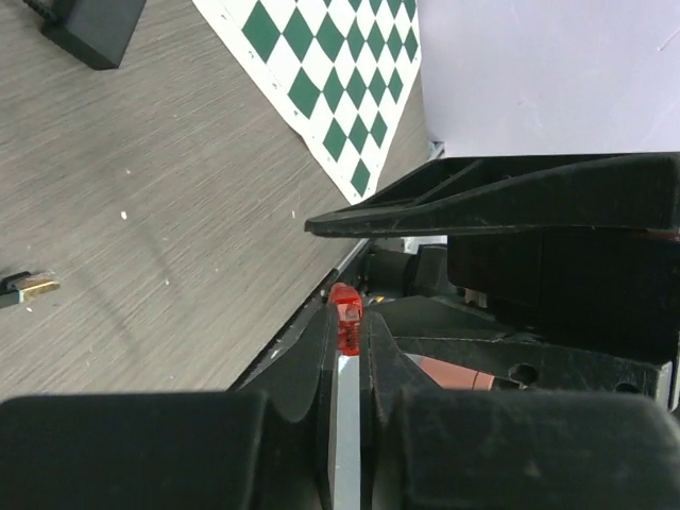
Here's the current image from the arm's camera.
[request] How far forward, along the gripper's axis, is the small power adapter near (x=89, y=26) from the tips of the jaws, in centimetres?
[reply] Roughly 17.6 cm.
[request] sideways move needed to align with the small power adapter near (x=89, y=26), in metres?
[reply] 0.141 m left.
